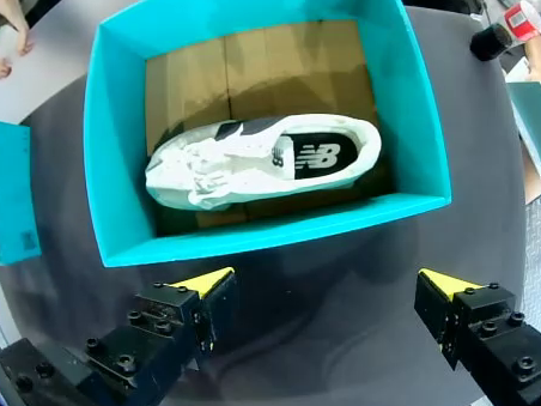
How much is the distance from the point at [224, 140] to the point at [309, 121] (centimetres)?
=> About 9.2 centimetres.
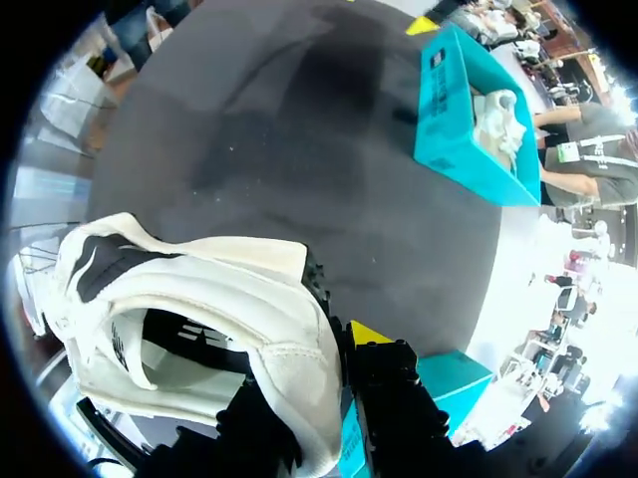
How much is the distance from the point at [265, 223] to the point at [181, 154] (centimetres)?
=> About 18.8 centimetres.
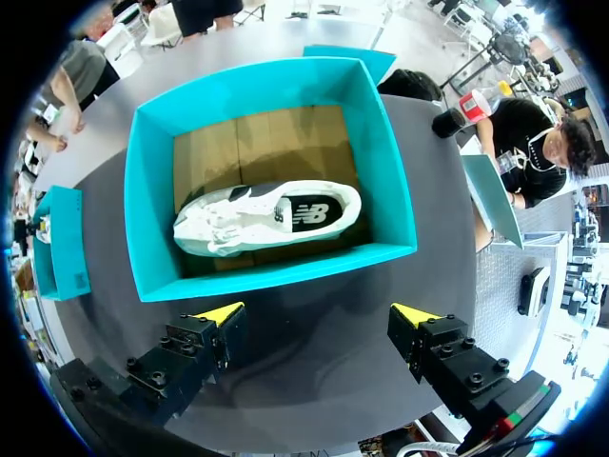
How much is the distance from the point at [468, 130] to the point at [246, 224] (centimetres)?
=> About 104.5 centimetres.
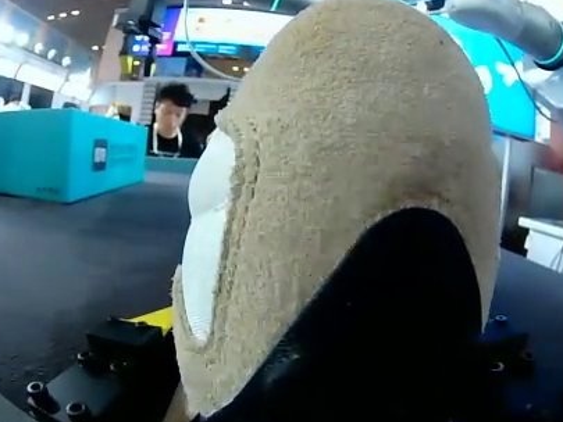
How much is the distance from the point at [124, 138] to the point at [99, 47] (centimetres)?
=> About 658.1 centimetres.
